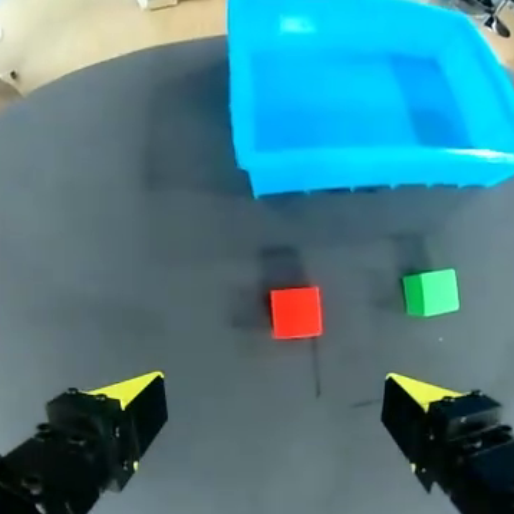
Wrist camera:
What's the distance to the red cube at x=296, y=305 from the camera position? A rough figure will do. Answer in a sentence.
Looking through the camera, the red cube at x=296, y=305 is about 18cm away.
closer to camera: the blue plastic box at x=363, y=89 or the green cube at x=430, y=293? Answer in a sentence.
Of the blue plastic box at x=363, y=89 and the green cube at x=430, y=293, the shallower in depth is the green cube.
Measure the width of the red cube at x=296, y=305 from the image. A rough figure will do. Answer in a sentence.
To grasp the red cube at x=296, y=305, the gripper must open about 3cm.
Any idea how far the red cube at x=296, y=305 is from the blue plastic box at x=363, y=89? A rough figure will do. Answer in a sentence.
The actual distance between the red cube at x=296, y=305 and the blue plastic box at x=363, y=89 is close to 19cm.
